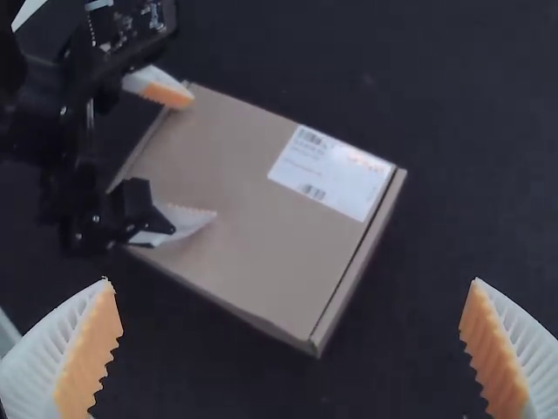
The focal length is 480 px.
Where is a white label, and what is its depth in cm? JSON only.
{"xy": [318, 166], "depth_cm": 31.1}
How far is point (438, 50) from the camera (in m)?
0.463
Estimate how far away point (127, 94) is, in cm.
46.5
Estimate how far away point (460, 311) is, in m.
0.356
